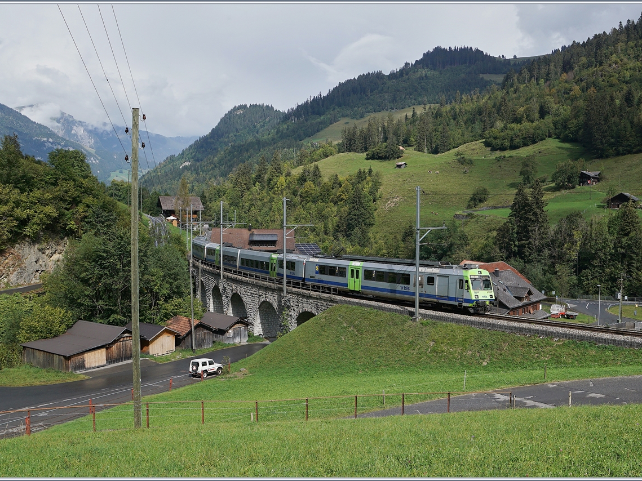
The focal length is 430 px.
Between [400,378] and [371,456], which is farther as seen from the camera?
[400,378]

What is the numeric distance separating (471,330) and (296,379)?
10.3 meters

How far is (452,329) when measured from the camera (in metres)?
24.7

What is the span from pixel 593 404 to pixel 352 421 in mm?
8076

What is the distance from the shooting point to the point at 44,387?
1217 inches

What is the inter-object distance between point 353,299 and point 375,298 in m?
3.15

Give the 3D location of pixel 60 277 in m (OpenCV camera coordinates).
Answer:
(-26.99, 3.84, 44.58)

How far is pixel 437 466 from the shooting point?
28.2 feet

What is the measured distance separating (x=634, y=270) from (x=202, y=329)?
61.8 meters

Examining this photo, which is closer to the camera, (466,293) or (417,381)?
(417,381)

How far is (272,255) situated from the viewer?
45004 mm

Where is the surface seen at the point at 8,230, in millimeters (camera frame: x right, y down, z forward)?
(-38544, -1202, 53095)

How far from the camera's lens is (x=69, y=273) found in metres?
45.1

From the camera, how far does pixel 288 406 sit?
1725 centimetres

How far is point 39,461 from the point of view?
9.91 meters

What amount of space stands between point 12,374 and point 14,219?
1091 inches

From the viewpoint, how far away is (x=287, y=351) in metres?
29.5

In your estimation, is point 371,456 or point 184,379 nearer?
point 371,456

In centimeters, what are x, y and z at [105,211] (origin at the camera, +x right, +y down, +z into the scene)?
(-3212, -431, 6415)

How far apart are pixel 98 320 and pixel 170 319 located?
6.97 m

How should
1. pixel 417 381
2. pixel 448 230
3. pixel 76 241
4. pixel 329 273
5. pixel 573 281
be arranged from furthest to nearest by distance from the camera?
pixel 448 230
pixel 573 281
pixel 76 241
pixel 329 273
pixel 417 381

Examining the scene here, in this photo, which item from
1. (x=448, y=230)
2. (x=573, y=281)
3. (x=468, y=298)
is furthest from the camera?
(x=448, y=230)

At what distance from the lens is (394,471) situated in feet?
27.9
